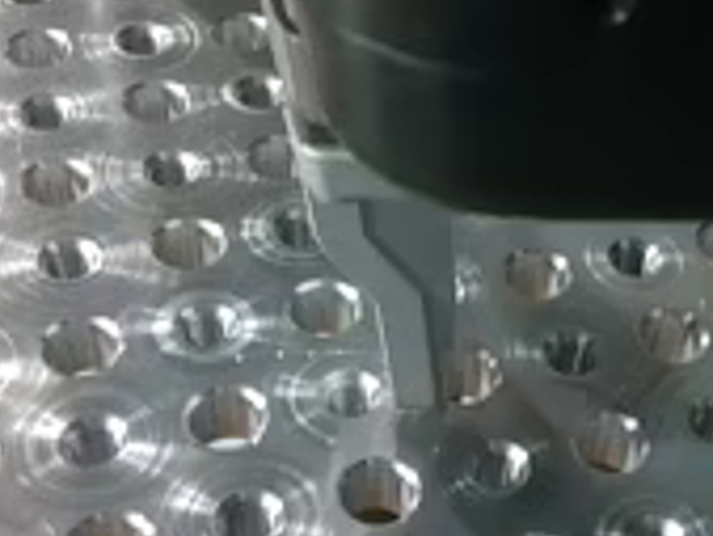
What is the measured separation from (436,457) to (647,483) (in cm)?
2.5

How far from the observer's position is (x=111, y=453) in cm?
15.0

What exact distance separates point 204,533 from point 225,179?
0.183 feet

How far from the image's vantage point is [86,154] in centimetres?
18.3

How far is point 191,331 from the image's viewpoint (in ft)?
0.533

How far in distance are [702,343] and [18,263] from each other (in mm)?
86

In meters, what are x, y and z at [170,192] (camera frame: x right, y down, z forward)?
(-0.024, -0.010, 0.179)

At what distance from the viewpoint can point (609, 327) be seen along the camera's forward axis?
163 millimetres

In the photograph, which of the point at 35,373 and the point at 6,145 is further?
the point at 6,145

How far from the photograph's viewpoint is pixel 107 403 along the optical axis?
15.5 centimetres

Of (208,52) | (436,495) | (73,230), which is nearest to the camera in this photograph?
(436,495)

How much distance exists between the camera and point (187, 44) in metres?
0.200

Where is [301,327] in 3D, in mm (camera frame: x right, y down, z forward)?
(-7, 7, 163)

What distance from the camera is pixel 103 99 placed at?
7.53 inches

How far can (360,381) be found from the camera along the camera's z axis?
0.157 m

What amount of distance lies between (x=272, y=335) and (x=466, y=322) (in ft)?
0.079

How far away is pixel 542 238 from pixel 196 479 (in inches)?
2.25

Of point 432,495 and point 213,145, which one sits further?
point 213,145

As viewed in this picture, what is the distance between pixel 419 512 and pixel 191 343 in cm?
3.6

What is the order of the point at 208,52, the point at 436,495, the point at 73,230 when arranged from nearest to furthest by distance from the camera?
1. the point at 436,495
2. the point at 73,230
3. the point at 208,52

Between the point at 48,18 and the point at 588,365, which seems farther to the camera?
the point at 48,18

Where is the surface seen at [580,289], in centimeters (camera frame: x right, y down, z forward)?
(2.9, 0.3, 16.7)

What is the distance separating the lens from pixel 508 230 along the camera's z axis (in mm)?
175
